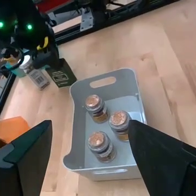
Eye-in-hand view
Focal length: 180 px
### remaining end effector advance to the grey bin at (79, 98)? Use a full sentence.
The remaining forward travel before the fingers are even with the grey bin at (79, 98) is 28.2 cm.

